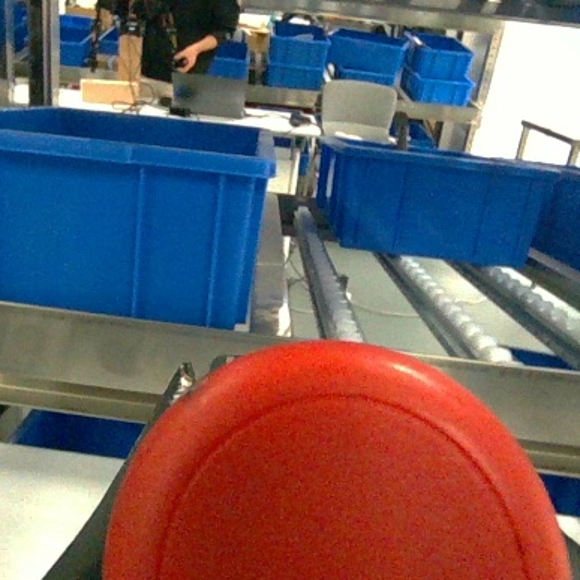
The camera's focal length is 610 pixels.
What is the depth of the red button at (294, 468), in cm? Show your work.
Physical size ≈ 4.6 cm
Edge pixels: (129, 468), (532, 468)
Size in the image = 532 − 129 = 403 px
Depth = focal length × physical size ÷ size in the image = 610 × 4.6 ÷ 403 = 7.0 cm
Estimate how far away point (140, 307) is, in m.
0.532
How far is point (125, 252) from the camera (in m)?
0.517
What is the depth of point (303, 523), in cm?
6.4
